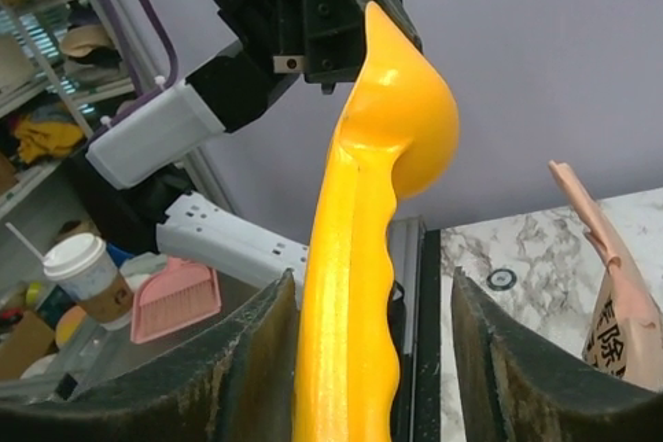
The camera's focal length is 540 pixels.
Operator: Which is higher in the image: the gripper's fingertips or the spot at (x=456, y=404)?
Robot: the gripper's fingertips
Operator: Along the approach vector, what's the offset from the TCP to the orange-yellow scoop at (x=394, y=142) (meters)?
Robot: 0.056
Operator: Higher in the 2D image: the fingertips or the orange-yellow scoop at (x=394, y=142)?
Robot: the orange-yellow scoop at (x=394, y=142)
